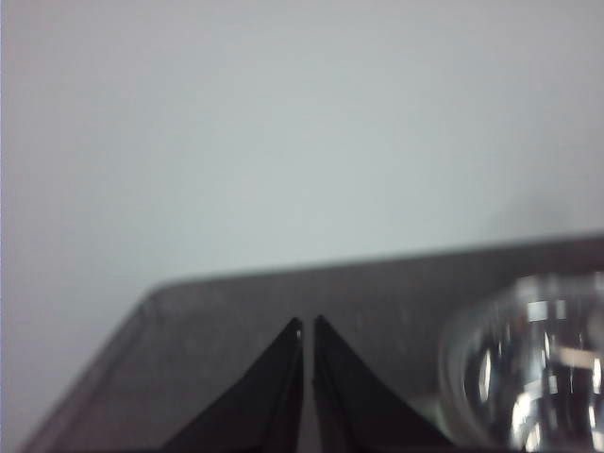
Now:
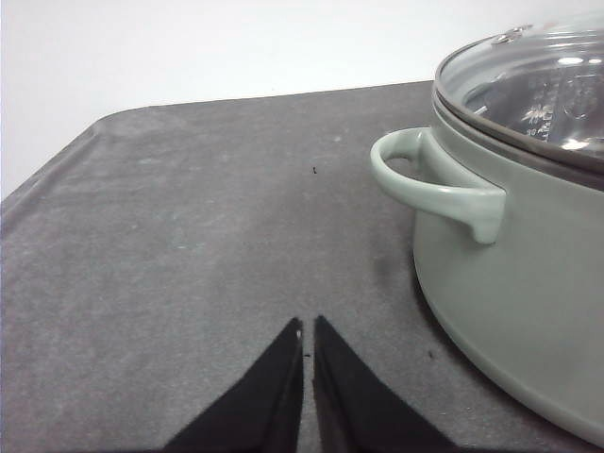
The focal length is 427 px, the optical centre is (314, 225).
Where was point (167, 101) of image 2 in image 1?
[207, 277]
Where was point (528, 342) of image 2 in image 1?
out of view
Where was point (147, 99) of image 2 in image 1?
[190, 276]
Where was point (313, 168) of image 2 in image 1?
hidden
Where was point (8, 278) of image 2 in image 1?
out of view
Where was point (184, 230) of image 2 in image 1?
hidden
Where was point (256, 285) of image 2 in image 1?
out of view
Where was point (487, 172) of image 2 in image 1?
out of view
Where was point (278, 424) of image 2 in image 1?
on the gripper
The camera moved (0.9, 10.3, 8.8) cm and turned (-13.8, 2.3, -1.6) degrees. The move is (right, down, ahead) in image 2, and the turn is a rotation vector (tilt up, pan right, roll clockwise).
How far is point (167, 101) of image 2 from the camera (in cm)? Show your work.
Same point in image 1: (207, 277)
Lens distortion: small
Corrected for the turn = (207, 277) rotated by (13.8, -2.3, 1.6) degrees = (188, 170)
Parallax in y = 170 − 101 = 69 px
Pixels from centre = 170 − 225 = -55 px
Depth = (focal length × move down − pixels from centre × move ahead) / parallax = (427 × 10.3 − (-55) × 8.8) / 69 = (4398.1 − (-484)) / 69 = 4882.1 / 69 = 70.8 cm
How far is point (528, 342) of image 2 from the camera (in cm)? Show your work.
Same point in image 1: out of view, so can't triangulate
Depth by eye ≈ 18.2 cm
